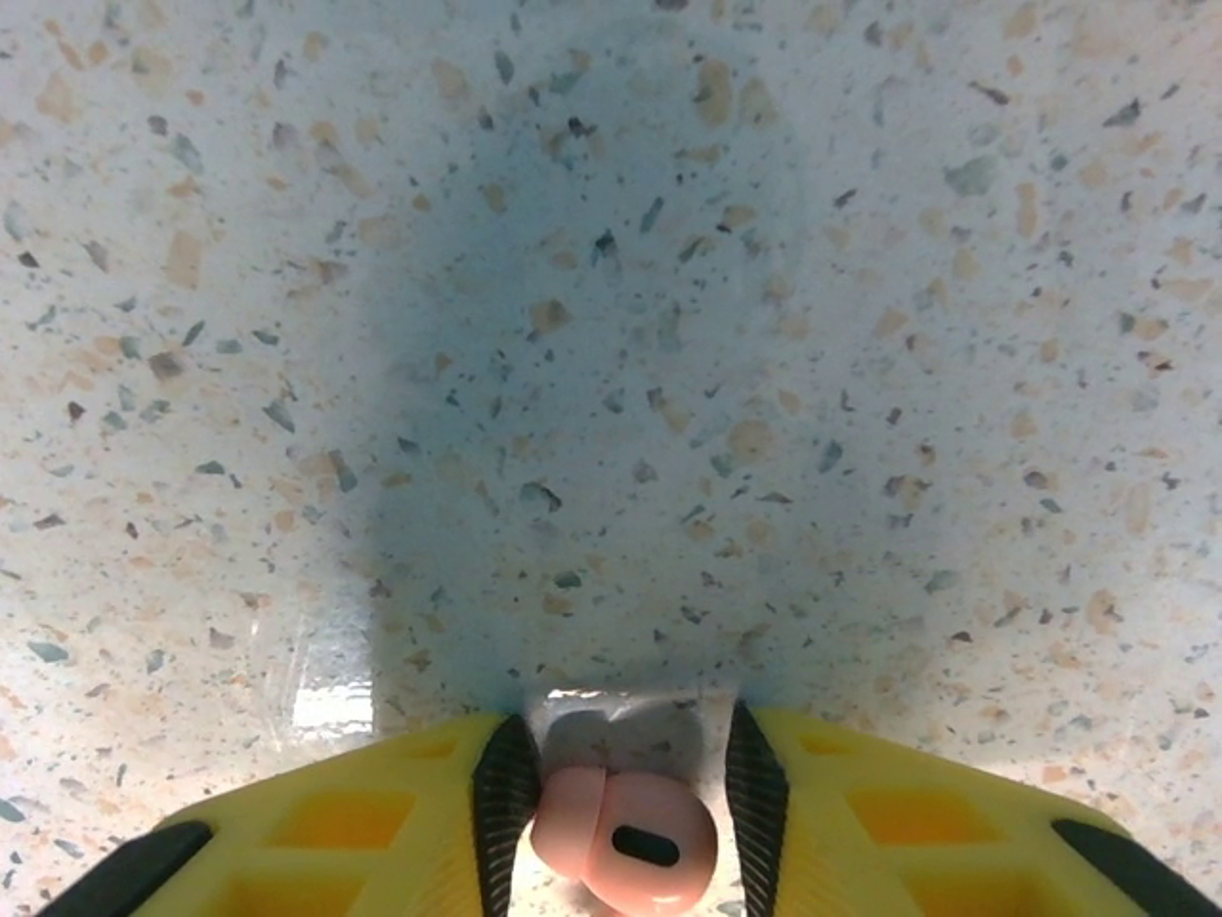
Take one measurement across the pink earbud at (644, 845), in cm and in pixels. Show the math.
Actual size: about 2.3 cm
Edges: (531, 832), (715, 854)
Size in pixels = sqrt((715 - 531)^2 + (854 - 832)^2) = 185 px
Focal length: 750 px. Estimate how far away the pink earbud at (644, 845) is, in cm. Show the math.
Depth = focal length * actual size / size in pixels = 750 * 2.3 / 185 = 9.3 cm
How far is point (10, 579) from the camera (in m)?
0.086
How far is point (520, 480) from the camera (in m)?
0.081
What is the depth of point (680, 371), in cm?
7.7
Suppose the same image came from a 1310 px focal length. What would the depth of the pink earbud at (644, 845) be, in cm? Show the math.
Depth = focal length * actual size / size in pixels = 1310 * 2.3 / 185 = 16.3 cm
